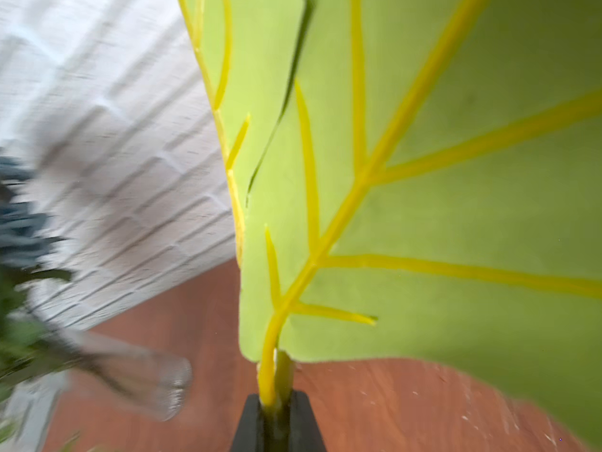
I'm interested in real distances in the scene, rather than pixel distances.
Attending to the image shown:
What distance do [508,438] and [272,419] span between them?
0.908 feet

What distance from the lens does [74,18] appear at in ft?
0.957

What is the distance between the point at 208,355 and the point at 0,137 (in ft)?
1.240

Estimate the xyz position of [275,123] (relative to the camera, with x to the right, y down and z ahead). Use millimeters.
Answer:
(-7, -23, 78)

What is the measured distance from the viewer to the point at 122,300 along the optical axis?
0.616 metres

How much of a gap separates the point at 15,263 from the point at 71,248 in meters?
0.195

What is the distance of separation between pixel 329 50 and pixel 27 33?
1.248ft

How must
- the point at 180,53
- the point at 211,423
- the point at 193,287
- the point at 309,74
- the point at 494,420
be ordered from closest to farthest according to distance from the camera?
the point at 309,74 < the point at 494,420 < the point at 180,53 < the point at 211,423 < the point at 193,287

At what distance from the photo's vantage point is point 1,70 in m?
0.313

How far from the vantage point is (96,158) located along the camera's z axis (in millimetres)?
392

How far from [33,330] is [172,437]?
0.781ft

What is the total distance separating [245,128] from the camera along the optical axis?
0.278 ft

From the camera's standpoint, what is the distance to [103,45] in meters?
0.310

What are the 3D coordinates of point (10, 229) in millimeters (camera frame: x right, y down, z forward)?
(-301, 4, 312)

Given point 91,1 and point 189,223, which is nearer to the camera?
point 91,1

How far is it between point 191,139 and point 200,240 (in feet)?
0.573

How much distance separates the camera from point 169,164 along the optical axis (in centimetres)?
41.2

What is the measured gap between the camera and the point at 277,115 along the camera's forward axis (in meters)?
0.077

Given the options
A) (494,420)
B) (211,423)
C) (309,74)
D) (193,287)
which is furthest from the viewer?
(193,287)

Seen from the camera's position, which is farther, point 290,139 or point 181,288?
point 181,288

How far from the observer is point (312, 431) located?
0.252 feet

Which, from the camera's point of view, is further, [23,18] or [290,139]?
[23,18]

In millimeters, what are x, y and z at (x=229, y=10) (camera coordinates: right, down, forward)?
(-18, -51, 81)
